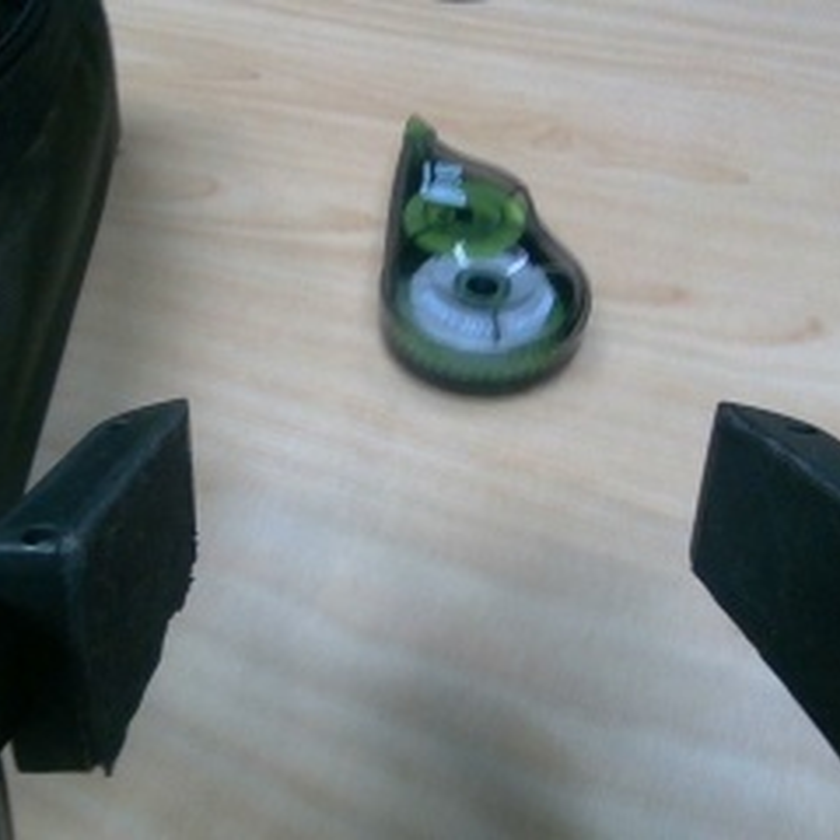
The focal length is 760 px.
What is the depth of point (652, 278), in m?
0.199
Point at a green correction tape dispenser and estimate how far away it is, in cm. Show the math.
Position in the image: (488, 299)
Opposite edges: (386, 248), (577, 269)
Apparent size = sqrt((577 - 386)**2 + (269 - 248)**2) = 192 px
Real size ~ 4.7 cm
Distance from the camera = focal length * real size / apparent size = 760 * 4.7 / 192 = 18.6 cm
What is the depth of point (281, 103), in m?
0.253
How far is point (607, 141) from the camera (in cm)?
23.8
